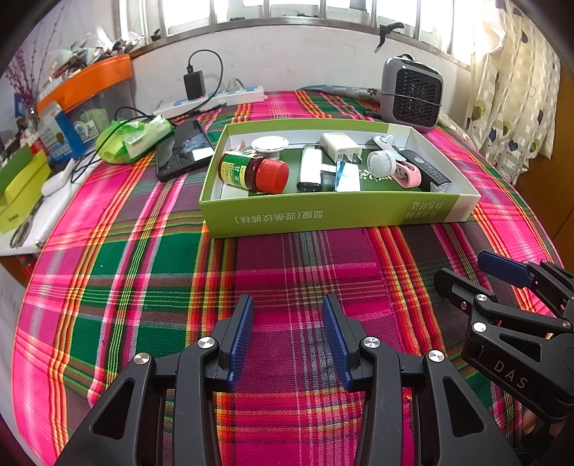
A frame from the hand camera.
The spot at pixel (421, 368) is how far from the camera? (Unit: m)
Roughly 0.062 m from the viewpoint.
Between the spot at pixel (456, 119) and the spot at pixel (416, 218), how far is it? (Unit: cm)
It's about 68.1 cm.
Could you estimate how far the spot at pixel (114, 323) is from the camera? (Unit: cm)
Around 11.4 cm.
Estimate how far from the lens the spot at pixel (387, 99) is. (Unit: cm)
Depth: 27.8 cm.
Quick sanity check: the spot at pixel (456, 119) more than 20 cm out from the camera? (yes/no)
Yes
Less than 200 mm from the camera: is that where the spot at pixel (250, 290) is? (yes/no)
Yes
